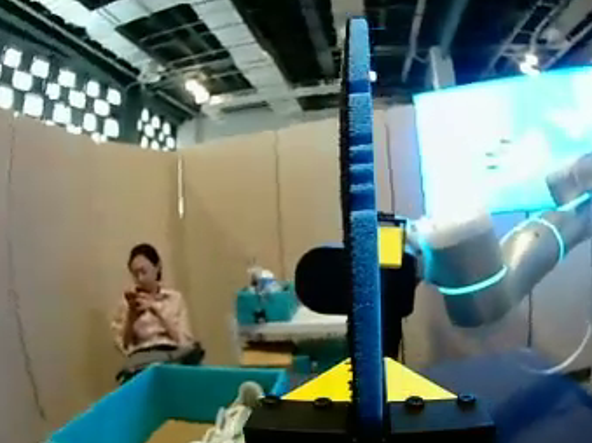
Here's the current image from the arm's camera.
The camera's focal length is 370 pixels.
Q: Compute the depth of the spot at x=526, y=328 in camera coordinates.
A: The depth is 6.2 ft.
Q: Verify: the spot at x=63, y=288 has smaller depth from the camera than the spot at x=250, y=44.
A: yes
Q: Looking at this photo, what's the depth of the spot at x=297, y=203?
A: About 8.1 ft from the camera.
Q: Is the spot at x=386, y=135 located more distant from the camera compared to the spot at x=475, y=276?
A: yes
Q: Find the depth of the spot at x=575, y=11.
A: 11.4 ft or so.
